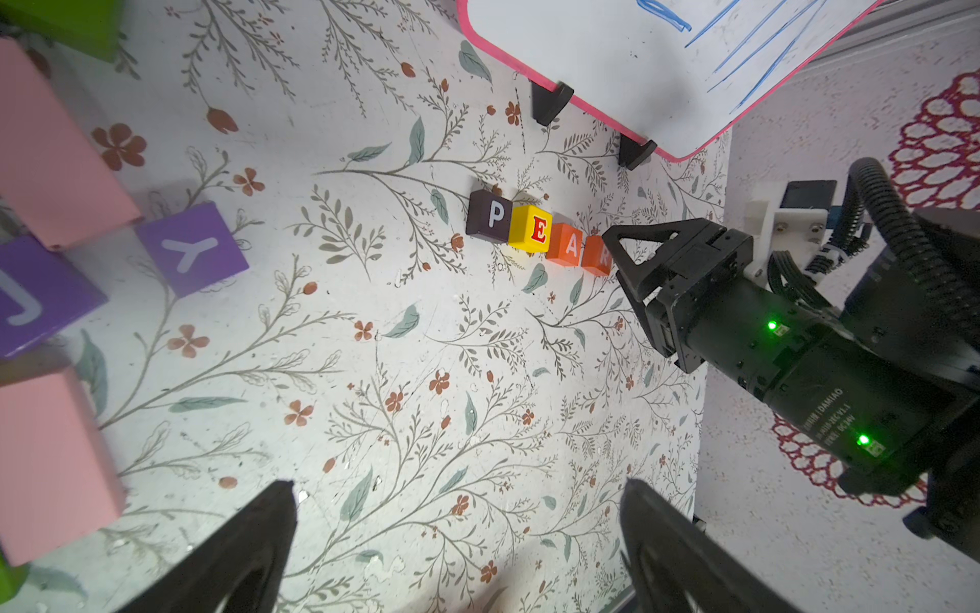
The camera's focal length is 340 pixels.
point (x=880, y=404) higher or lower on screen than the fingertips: Higher.
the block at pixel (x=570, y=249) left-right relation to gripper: Right.
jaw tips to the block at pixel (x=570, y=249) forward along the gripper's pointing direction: 22.8 centimeters.
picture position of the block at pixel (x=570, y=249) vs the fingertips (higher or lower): Higher.
